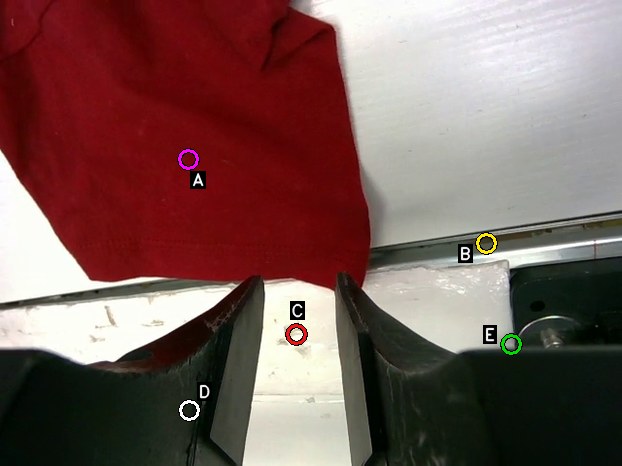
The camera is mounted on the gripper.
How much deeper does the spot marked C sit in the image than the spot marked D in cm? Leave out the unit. 16.1
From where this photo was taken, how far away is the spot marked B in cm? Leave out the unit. 18.0
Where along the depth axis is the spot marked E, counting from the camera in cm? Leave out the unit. 19.4
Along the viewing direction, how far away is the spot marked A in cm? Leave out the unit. 18.7
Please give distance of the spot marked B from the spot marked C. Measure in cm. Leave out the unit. 11.4
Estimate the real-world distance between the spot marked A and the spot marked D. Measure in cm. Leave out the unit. 14.7
